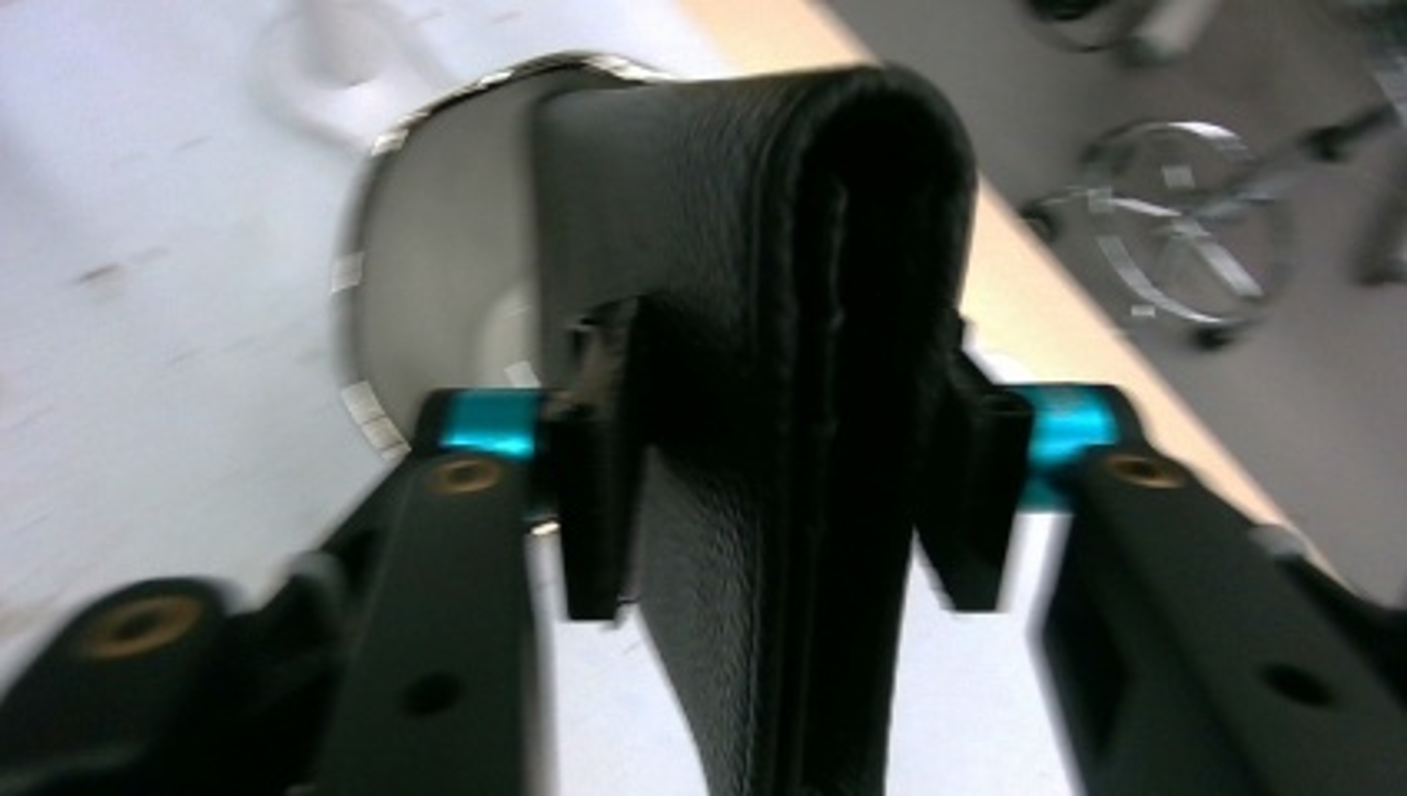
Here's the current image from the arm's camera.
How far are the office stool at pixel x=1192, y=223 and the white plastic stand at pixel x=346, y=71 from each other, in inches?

43.0 in

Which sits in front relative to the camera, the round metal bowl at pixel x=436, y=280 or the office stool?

the round metal bowl

